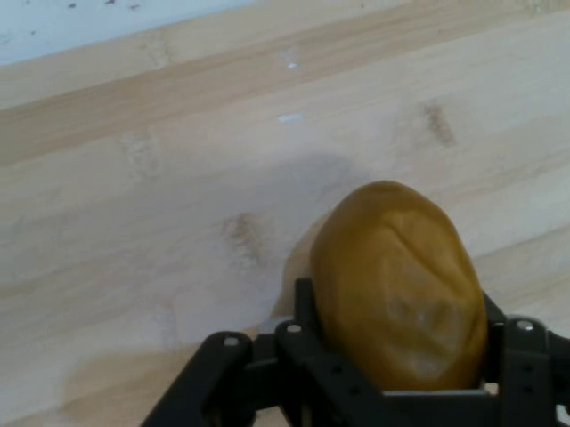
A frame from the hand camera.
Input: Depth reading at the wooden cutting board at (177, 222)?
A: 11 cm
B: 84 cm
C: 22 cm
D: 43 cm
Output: C
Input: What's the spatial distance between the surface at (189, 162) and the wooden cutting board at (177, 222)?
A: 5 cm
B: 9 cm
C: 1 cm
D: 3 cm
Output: D
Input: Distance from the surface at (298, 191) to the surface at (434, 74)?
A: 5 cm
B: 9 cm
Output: B
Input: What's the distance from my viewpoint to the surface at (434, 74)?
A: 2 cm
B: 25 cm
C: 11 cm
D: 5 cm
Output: B
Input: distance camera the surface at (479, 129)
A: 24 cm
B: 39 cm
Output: A
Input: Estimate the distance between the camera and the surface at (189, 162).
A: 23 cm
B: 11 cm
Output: A
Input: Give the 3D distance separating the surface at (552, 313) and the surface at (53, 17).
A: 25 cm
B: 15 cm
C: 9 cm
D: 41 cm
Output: A
